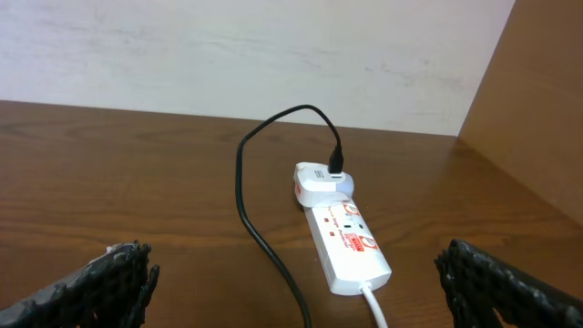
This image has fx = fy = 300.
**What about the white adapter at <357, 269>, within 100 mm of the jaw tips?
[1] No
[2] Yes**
[1] No

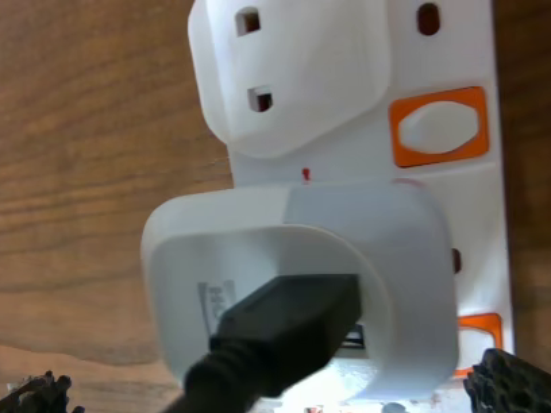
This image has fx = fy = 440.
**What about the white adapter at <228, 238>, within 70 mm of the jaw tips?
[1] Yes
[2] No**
[1] Yes

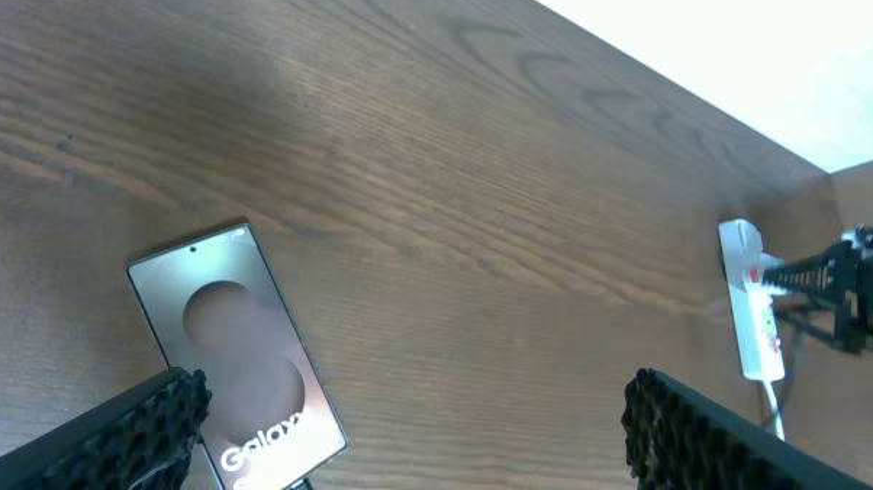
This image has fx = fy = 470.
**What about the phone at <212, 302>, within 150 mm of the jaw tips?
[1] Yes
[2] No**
[2] No

